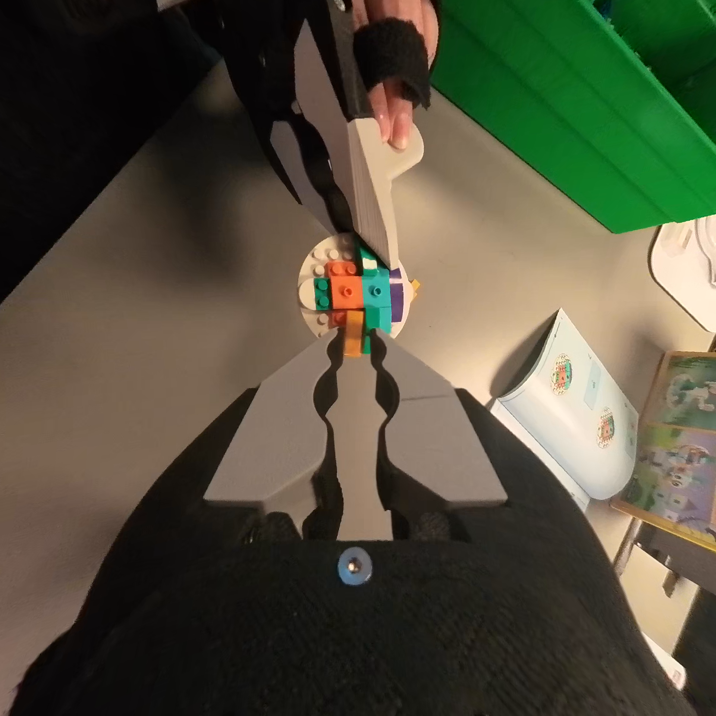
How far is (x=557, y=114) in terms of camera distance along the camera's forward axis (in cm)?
22.7

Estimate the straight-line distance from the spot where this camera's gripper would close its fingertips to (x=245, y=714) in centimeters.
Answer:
13.0

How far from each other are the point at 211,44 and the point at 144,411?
9.45 inches

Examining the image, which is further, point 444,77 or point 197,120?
point 444,77

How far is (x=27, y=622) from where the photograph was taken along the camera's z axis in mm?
178

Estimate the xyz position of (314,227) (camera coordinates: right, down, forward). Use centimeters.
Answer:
(-3.3, -9.7, 22.4)

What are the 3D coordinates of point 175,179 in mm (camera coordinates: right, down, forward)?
(-119, -116, 195)

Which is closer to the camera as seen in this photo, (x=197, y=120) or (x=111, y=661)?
(x=111, y=661)

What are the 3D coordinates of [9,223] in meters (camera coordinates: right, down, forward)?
(-0.176, -0.068, 0.152)

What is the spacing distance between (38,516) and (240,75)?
277 mm

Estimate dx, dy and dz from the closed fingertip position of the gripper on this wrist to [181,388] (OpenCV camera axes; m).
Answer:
(-0.117, 0.034, 0.047)

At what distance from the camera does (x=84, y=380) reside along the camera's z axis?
18.4 cm

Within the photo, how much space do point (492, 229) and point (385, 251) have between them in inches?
6.99

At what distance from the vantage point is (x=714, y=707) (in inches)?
61.93

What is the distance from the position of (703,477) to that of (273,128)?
455 mm

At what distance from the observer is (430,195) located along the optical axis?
0.832 feet

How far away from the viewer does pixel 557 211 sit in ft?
0.975

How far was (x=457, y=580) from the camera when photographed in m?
0.048

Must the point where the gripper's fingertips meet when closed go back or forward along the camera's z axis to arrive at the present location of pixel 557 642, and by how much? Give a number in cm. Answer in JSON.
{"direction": "back", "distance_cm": 11.1}

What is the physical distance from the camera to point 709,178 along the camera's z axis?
0.225m

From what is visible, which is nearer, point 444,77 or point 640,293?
point 444,77

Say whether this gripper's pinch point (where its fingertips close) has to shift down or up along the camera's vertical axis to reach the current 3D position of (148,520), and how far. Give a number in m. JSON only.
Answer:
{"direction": "down", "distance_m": 0.046}

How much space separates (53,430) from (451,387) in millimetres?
230

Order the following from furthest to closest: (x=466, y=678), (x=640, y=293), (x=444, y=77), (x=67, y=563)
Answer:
(x=640, y=293) > (x=444, y=77) > (x=67, y=563) > (x=466, y=678)

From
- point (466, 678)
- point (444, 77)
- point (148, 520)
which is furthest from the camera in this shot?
point (444, 77)

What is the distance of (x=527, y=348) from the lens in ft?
0.956

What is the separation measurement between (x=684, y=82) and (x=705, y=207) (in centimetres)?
19.9
